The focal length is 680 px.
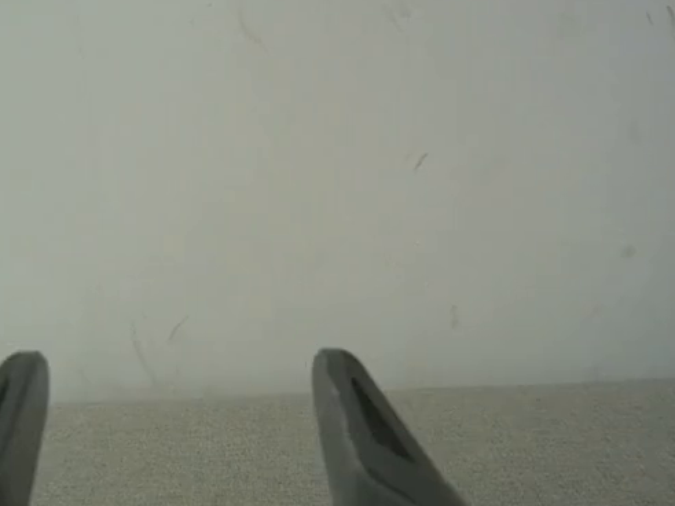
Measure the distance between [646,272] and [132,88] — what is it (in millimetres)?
415

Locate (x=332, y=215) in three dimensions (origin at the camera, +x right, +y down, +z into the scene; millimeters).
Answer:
(-5, -29, 528)

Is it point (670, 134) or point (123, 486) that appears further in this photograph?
point (670, 134)

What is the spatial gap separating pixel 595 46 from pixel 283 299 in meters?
0.284

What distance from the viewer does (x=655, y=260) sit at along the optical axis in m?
0.564

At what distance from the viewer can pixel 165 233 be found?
0.517 m

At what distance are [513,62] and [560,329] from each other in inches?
8.61

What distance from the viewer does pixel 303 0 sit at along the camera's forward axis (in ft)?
1.532

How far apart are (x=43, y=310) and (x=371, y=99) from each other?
312 millimetres

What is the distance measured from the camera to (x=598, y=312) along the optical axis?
57.8cm

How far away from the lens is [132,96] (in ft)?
1.561

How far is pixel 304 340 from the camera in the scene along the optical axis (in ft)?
1.851

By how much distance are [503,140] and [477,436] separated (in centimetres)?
23.9

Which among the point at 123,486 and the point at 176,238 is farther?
the point at 176,238

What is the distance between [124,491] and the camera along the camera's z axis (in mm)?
340

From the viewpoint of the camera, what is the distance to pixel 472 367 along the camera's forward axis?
591 millimetres

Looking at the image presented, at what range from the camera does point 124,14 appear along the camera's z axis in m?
0.454

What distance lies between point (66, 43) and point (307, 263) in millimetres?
245

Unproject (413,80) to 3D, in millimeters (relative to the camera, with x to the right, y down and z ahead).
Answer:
(51, -121, 496)

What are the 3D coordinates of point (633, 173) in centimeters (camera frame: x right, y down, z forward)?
(21.0, -5.7, 53.5)
